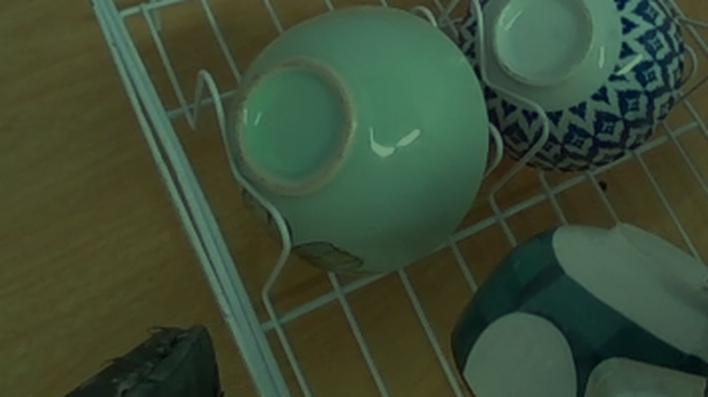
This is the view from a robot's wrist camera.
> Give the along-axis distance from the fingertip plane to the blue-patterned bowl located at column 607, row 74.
about 25.3 centimetres
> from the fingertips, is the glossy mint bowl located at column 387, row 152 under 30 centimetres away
yes
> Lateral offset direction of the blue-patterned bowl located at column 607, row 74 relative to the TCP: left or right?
right
